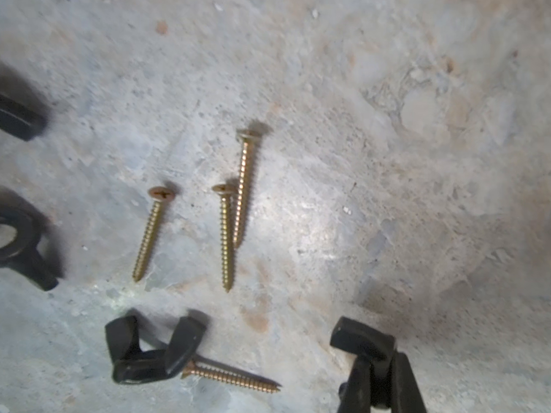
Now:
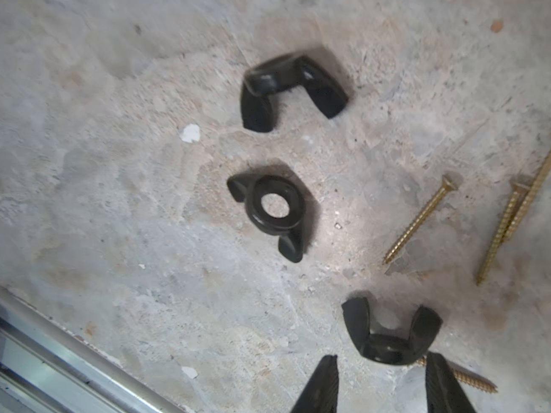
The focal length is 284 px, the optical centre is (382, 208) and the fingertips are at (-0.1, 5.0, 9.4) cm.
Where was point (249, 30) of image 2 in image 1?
out of view
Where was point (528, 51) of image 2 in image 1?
[198, 51]
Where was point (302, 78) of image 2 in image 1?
out of view
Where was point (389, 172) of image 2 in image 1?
[113, 189]
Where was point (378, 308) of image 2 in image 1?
[151, 324]
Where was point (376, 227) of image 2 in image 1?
[121, 245]
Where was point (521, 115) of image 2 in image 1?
[214, 118]
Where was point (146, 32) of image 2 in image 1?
out of view
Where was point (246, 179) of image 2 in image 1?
out of view
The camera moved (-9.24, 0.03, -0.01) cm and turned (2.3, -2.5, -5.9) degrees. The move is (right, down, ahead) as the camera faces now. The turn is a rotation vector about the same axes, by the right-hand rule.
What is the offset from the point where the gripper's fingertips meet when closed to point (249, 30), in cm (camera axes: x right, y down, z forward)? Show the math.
In image 1: out of view, so can't triangulate
Depth ≈ 10.1 cm
Right of the camera ≈ -4.7 cm
Down from the camera ≈ -5.9 cm
Offset = (right, down, depth) - fingertips = (-4.7, -5.9, 10.1) - (-0.1, 5.0, 9.4) = (-4.6, -10.9, 0.7) cm
Between the fingers? no
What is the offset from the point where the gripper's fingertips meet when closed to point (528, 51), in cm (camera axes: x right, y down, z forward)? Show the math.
In image 1: (198, 51)
Lens distortion: small
With the camera's turn undone = (198, 51) rotated by (-2.3, 2.5, 5.9) degrees = (234, 53)
Parallax in x = 234 - 528 = -294 px
Pixels from centre = 234 - 382 = -148 px
Depth = (focal length * move right - pixels from centre * move ahead) / parallax = (284 * (-9.24) - (-148) * (-0.01)) / (-294) = (-2624.16 - 1.48) / (-294) = -2625.64 / (-294) = 8.9 cm
Right of the camera ≈ 4.6 cm
Down from the camera ≈ -4.6 cm
Offset = (right, down, depth) - fingertips = (4.6, -4.6, 8.9) - (-0.1, 5.0, 9.4) = (4.7, -9.6, -0.5) cm
Between the fingers? no
